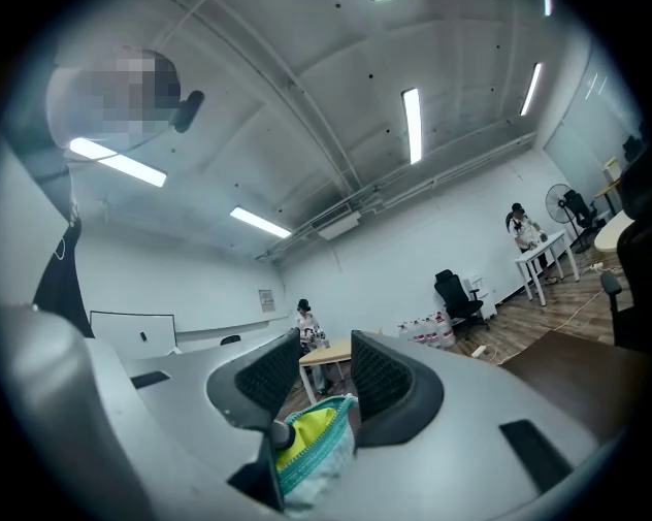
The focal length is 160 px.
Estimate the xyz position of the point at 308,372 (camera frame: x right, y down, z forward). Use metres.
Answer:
(-0.369, 2.474, 2.995)

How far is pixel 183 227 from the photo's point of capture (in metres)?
2.316

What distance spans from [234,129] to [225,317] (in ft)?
10.060

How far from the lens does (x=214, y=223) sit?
2.691m

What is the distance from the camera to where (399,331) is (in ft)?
8.942

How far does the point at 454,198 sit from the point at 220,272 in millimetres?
5234

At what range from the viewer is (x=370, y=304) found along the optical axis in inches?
126.70

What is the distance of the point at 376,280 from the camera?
3.252 metres

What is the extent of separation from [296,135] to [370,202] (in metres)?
1.964

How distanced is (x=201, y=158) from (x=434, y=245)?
4.290 meters

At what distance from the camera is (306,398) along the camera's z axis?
2.016 m

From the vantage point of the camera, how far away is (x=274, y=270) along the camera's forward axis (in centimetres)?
438.4

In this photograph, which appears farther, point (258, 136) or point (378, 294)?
point (378, 294)

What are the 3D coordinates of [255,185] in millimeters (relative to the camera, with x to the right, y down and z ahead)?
(-1211, -1287, 2366)

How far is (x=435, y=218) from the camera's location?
112.12 inches

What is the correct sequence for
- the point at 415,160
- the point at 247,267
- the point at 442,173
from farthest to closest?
the point at 247,267
the point at 442,173
the point at 415,160

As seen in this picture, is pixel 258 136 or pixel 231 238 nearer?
pixel 258 136

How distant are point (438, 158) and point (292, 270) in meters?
4.785

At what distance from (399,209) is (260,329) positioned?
13.676 ft

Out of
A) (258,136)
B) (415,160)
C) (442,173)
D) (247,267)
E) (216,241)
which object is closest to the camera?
(258,136)

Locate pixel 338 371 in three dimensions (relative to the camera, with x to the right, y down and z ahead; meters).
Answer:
(0.262, 2.251, 2.763)

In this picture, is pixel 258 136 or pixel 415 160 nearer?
pixel 258 136

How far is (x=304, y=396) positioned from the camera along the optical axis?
82.84 inches
